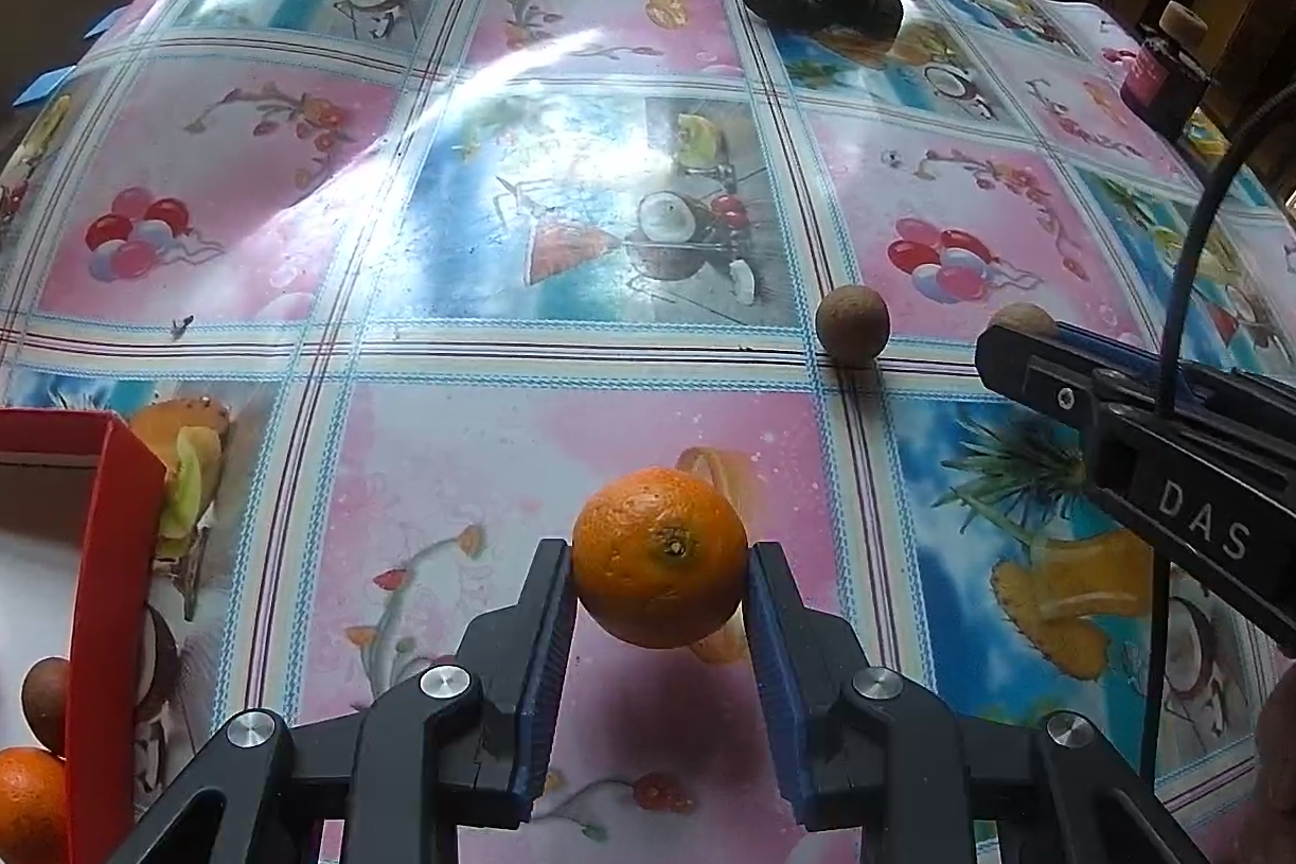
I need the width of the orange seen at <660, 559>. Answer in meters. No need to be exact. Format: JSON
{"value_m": 0.03}

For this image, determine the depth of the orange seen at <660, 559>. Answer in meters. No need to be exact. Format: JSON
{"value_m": 0.11}

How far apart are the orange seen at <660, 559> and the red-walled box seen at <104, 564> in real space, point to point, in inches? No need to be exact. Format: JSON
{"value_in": 5}

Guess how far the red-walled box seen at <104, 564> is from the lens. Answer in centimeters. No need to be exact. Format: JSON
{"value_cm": 11}

